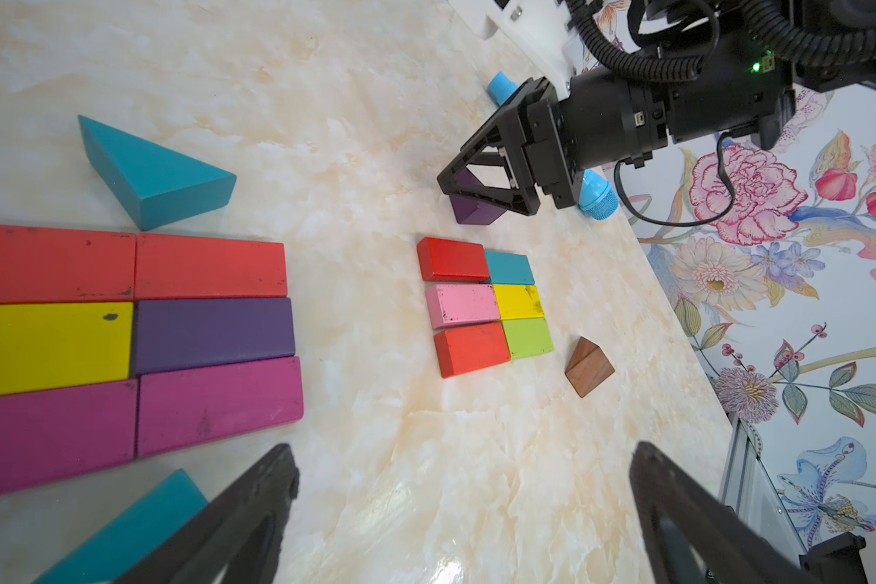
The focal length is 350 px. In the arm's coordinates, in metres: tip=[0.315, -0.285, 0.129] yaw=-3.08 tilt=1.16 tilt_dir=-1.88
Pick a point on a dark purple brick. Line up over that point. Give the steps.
Dark purple brick: at (188, 333)
Spot straight below the gripper: (317, 479)
Gap right in the picture ≈ -0.072 m
Gap up in the picture ≈ 0.051 m
Picture right, in the arm's axes = (cos(yaw), sin(yaw)) = (cos(-3.08), sin(-3.08)) = (-0.998, -0.062)
Picture up, in the arm's axes = (-sin(yaw), cos(yaw)) = (0.062, -0.998)
Move = gap right × picture right + gap up × picture up = -0.072 × (-0.998, -0.062) + 0.051 × (0.062, -0.998) = (0.075, -0.046) m
New position = tip + move = (0.315, -0.285) + (0.075, -0.046) = (0.390, -0.331) m
Length of the move = √(0.075² + (-0.046)²) = 0.088 m
Lined up before the move (within 0.02 m)? 0.088 ≥ 0.02, so no
